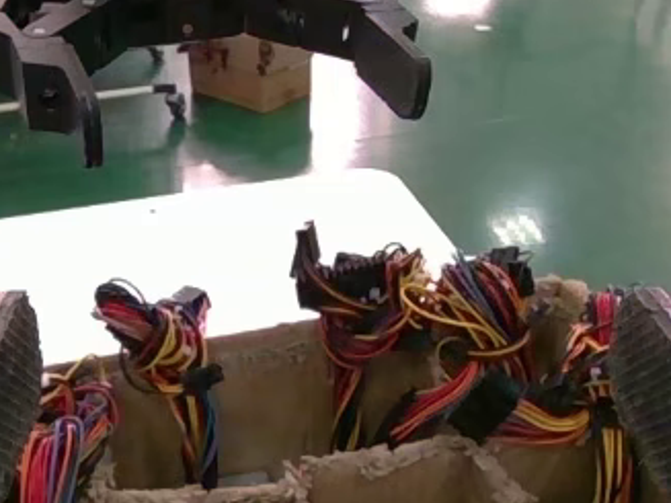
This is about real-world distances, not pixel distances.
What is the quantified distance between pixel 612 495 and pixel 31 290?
736mm

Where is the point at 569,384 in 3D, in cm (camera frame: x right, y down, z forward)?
(12.0, 6.9, 47.2)

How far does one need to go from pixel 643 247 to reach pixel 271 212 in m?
1.787

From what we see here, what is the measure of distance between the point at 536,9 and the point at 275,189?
3647mm

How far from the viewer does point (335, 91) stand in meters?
3.636

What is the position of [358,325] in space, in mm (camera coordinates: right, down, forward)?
(11, 41, 494)

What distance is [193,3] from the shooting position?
1.114ft

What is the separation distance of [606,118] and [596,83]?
0.340 meters

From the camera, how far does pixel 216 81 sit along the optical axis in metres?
3.489

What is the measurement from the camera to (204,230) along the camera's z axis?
1.135m

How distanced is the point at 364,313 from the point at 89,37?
0.231 metres

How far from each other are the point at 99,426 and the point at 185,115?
3094 millimetres

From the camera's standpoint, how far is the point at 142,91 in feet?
11.533

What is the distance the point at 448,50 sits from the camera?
4081 millimetres

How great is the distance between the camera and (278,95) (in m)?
3.412

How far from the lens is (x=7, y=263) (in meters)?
1.063

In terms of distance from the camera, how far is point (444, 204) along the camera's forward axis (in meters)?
2.897

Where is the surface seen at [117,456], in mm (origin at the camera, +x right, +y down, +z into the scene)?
(-119, 111, 476)
